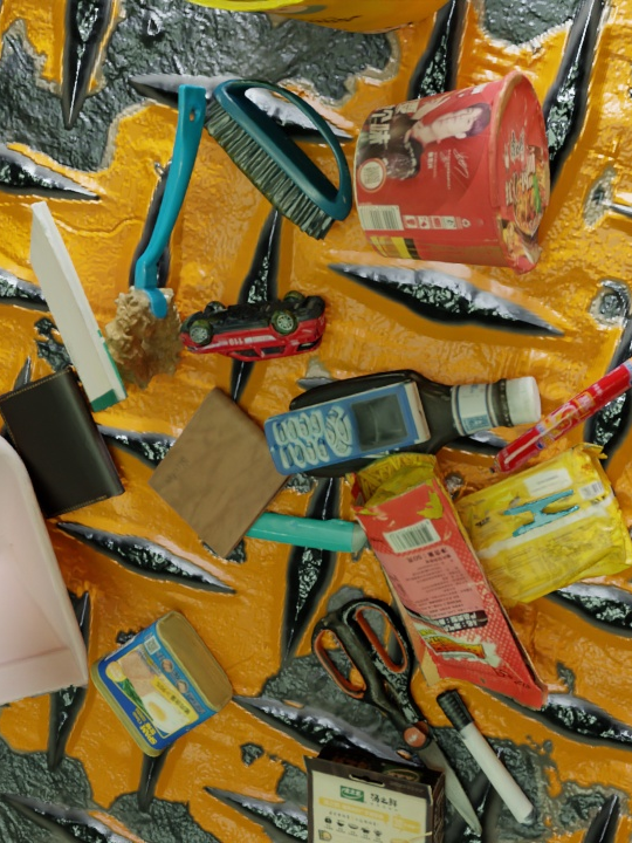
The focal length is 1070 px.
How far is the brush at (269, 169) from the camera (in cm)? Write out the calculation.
Opposite edges: (224, 81), (347, 216)
Physical size parallel to the image plane ≈ 14.1 cm
Size in the image = √((347 - 224)² + (216 - 81)²) = 183 px
Distance = focal length × physical size / size in the image = 1070 × 14.1 / 183 = 82.4 cm
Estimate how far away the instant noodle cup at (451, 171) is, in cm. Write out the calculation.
Opposite edges: (515, 72), (516, 272)
Physical size parallel to the image plane ≈ 14.2 cm
Size in the image = √((516 - 515)² + (272 - 72)²) = 200 px
Distance = focal length × physical size / size in the image = 1070 × 14.2 / 200 = 76.0 cm
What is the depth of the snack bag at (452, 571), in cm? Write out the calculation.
Opposite edges: (403, 453), (527, 707)
Physical size parallel to the image plane ≈ 21.8 cm
Size in the image = √((527 - 403)² + (707 - 453)²) = 283 px
Distance = focal length × physical size / size in the image = 1070 × 21.8 / 283 = 82.4 cm
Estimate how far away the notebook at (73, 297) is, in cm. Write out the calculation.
Opposite edges: (31, 205), (114, 404)
Physical size parallel to the image plane ≈ 17.1 cm
Size in the image = √((114 - 31)² + (404 - 205)²) = 216 px
Distance = focal length × physical size / size in the image = 1070 × 17.1 / 216 = 84.7 cm
